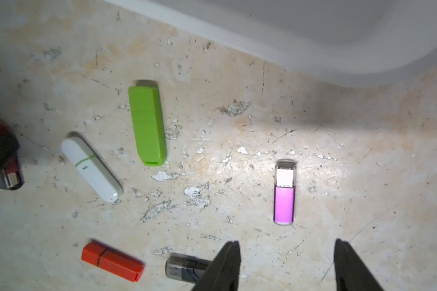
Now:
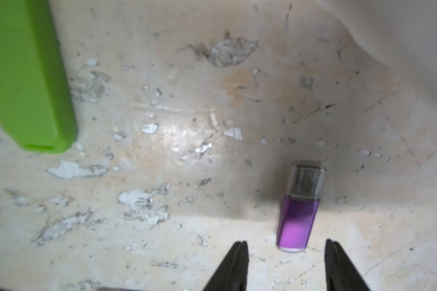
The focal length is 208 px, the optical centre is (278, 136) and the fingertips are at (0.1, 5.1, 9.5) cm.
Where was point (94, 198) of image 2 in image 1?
[172, 192]
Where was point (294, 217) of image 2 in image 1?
[282, 201]
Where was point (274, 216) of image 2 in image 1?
[271, 201]
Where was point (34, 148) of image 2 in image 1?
[148, 164]
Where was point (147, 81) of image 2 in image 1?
[199, 127]
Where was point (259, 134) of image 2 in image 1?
[256, 150]
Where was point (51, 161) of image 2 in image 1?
[154, 171]
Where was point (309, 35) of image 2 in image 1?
[274, 96]
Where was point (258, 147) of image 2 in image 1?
[256, 157]
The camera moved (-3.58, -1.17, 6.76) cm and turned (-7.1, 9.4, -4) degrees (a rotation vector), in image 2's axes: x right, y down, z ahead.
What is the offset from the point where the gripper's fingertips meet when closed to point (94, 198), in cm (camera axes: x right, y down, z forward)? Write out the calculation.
Same point in image 1: (172, 192)
Lens distortion: small
Without the rotation = (172, 192) rotated by (7.1, -9.4, 4) degrees = (125, 160)
Disparity in y = 160 − 198 = -38 px
Pixels from centre = 160 − 136 = 24 px
Depth = (focal length × move down − pixels from centre × move ahead) / disparity = (208 × (-1.17) − 24 × 6.76) / (-38) = (-243.36 − 162.24) / (-38) = -405.6 / (-38) = 10.7 cm
Right of the camera ≈ -9.6 cm
Down from the camera ≈ 3.0 cm
Offset = (right, down, depth) − fingertips = (-9.6, 3.0, 10.7) − (0.1, 5.1, 9.5) = (-9.7, -2.1, 1.2) cm
Is that point where the fingertips would close? no
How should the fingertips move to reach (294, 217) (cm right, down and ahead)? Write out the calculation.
Same point in image 1: (282, 201)
Lens distortion: small
Without the rotation = (282, 201) rotated by (7.1, -9.4, 4) degrees = (244, 173)
Disparity in x = 244 − 294 = -50 px
Pixels from centre = 244 − 278 = -34 px
Depth = (focal length × move right − pixels from centre × move ahead) / disparity = (208 × (-3.58) − (-34) × 6.76) / (-50) = (-744.64 − (-229.84)) / (-50) = -514.8 / (-50) = 10.3 cm
Right of the camera ≈ 0.8 cm
Down from the camera ≈ 3.8 cm
Offset = (right, down, depth) − fingertips = (0.8, 3.8, 10.3) − (0.1, 5.1, 9.5) = (0.7, -1.3, 0.8) cm
Is that point where the fingertips would close? maybe
